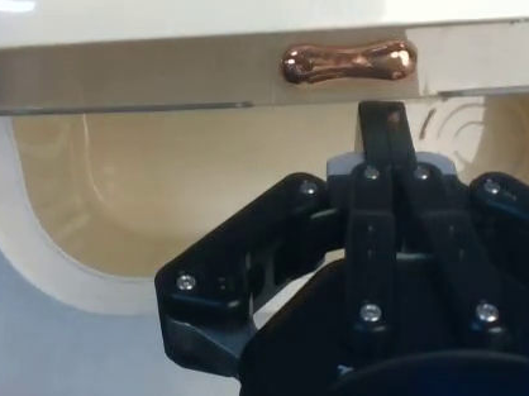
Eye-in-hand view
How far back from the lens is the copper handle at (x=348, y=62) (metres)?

0.254

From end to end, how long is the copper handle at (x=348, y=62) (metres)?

0.045

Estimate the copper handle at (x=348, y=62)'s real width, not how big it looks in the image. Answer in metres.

0.010

